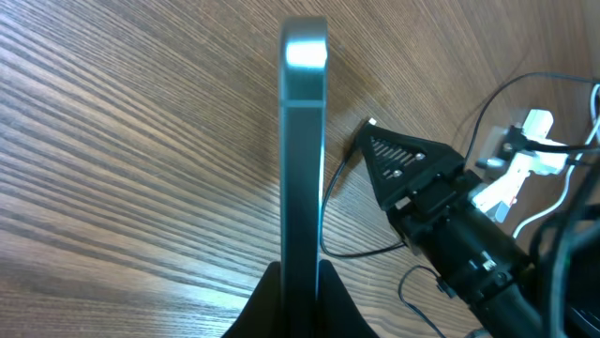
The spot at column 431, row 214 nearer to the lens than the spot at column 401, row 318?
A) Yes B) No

A

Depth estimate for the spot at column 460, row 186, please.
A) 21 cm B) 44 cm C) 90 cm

A

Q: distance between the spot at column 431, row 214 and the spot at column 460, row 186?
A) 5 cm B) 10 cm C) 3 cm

C

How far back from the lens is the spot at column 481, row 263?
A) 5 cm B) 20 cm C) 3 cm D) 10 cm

B

